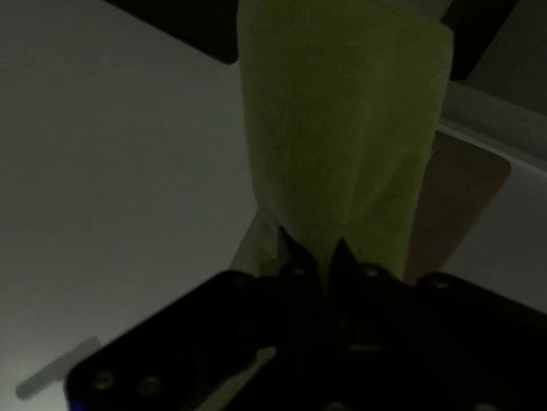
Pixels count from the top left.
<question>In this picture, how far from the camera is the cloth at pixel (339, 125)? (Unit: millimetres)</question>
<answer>144</answer>
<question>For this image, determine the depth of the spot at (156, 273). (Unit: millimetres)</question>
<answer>450</answer>
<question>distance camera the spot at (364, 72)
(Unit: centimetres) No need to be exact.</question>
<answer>15</answer>
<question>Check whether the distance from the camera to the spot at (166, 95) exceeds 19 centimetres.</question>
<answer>Yes</answer>
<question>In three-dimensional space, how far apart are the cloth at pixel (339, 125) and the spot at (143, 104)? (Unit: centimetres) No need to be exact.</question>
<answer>23</answer>
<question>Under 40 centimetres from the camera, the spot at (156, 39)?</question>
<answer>Yes</answer>
